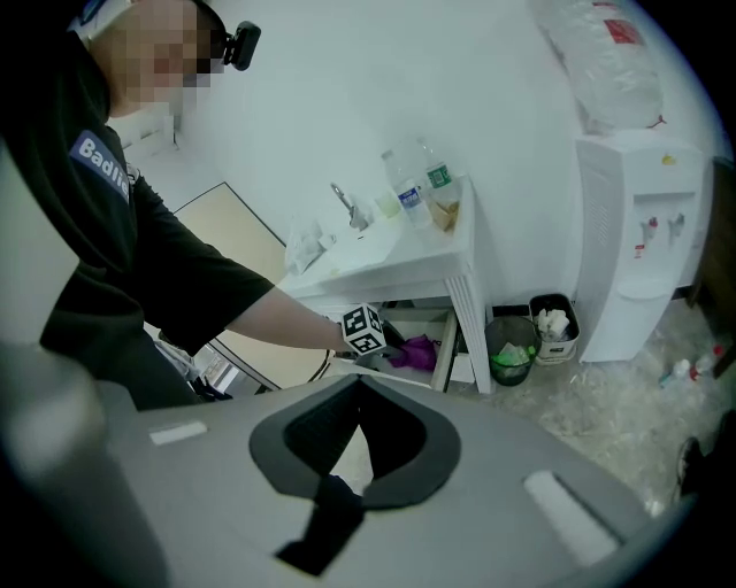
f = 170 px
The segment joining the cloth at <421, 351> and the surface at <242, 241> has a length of 150.3 cm.
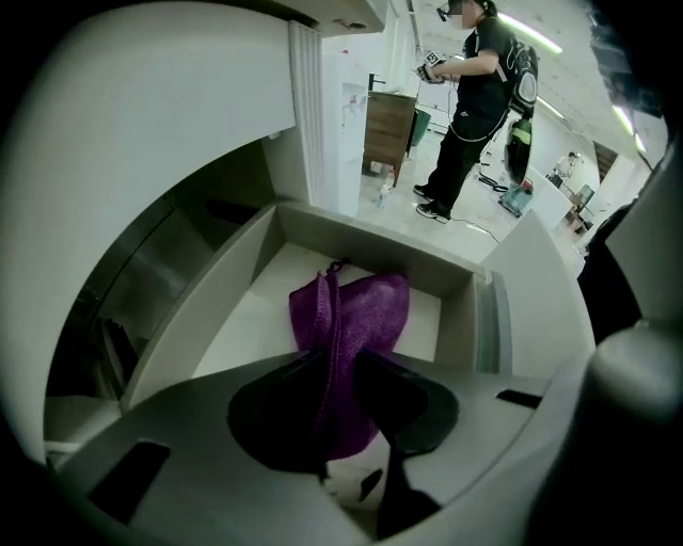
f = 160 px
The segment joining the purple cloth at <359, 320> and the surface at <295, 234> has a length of 12.2 cm.
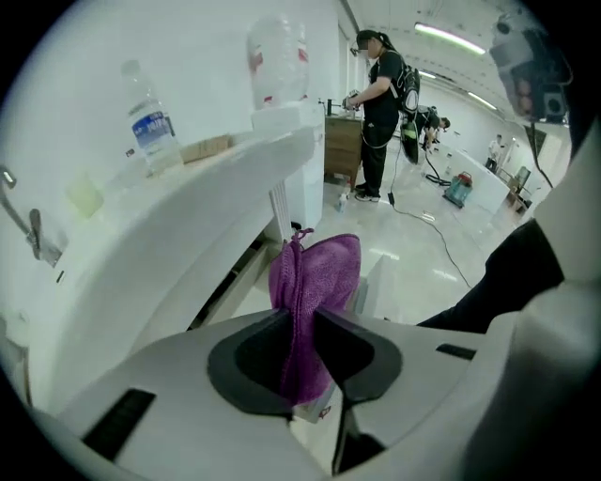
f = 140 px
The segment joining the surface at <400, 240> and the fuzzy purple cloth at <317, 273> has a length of 126.4 cm.
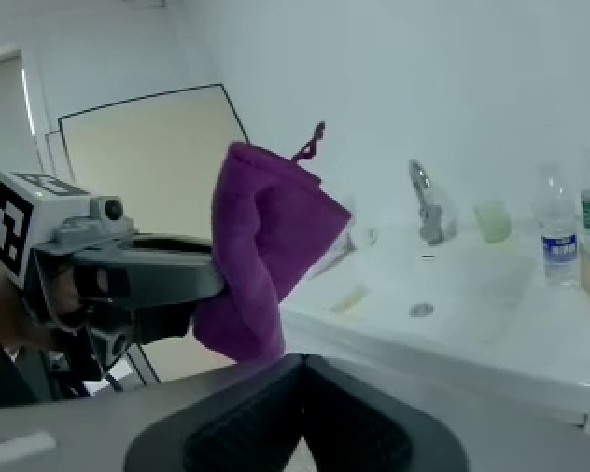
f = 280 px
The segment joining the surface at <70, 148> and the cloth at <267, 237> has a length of 149.4 cm.
